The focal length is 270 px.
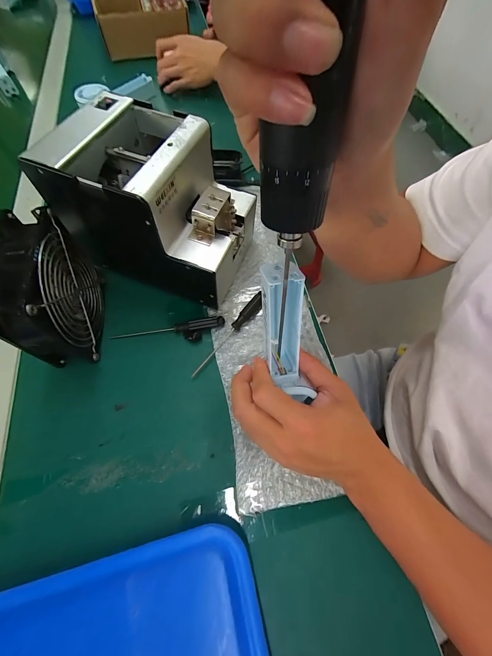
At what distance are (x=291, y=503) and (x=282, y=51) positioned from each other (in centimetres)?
29.9

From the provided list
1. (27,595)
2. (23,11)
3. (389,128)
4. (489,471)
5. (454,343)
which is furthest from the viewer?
(23,11)

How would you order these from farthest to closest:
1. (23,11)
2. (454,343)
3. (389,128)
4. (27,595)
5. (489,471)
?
(23,11) > (454,343) > (489,471) > (27,595) > (389,128)

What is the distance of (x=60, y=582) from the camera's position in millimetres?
197

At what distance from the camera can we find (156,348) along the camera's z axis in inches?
12.19

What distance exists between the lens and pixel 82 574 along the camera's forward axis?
199mm

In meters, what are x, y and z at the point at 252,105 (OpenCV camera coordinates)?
(0.002, -0.079, 0.095)

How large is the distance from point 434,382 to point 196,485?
0.907 feet

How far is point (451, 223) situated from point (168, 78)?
0.599 meters

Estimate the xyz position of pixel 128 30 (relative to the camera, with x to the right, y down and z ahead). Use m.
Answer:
(-0.258, -0.654, 0.588)

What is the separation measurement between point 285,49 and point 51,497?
0.344 metres

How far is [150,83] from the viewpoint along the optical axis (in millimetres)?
500

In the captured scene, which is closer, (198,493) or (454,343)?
(198,493)

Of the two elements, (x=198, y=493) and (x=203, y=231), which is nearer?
(x=198, y=493)

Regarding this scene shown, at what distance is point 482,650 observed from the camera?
0.193 metres

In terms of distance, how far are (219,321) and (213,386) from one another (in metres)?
0.076

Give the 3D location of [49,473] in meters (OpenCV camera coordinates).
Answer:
(-0.184, 0.137, 0.251)

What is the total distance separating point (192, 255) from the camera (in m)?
0.274

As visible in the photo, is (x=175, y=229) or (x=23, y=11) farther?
(x=23, y=11)

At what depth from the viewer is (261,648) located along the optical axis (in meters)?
0.181

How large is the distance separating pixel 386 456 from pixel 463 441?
0.101 metres

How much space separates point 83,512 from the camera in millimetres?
237

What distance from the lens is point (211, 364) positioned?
30.6 centimetres
